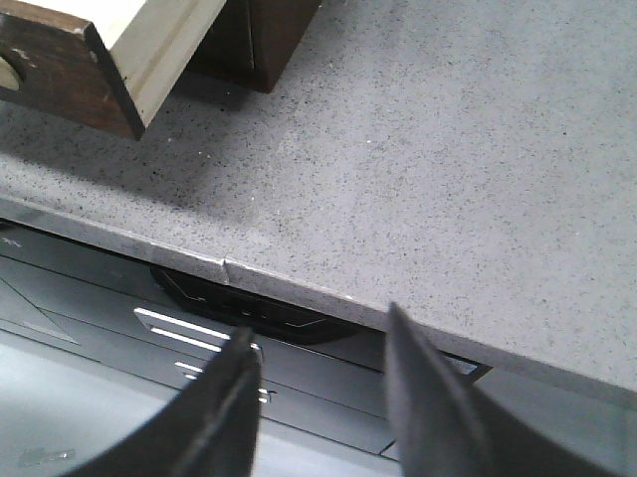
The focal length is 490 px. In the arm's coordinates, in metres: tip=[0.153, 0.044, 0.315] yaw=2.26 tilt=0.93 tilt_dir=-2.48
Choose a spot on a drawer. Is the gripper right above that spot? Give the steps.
Drawer: pixel (98, 65)
Spot straight below the gripper: (319, 471)
Offset right in the picture: about -0.101 m
Offset up in the picture: about 0.151 m
Picture right, in the arm's axes = (cos(yaw), sin(yaw)) = (cos(2.26), sin(2.26)) = (-0.636, 0.772)
Picture up, in the arm's axes = (-sin(yaw), cos(yaw)) = (-0.772, -0.636)
Move = offset right * picture right + offset up * picture up = -0.101 * (-0.636, 0.772) + 0.151 * (-0.772, -0.636) = (-0.052, -0.174) m
New position = tip + move = (0.153, 0.044) + (-0.052, -0.174) = (0.101, -0.130) m
Distance to move = sqrt((-0.052)^2 + (-0.174)^2) = 0.182 m
Lined up (within 0.02 m)? 0.182 >= 0.02, so no
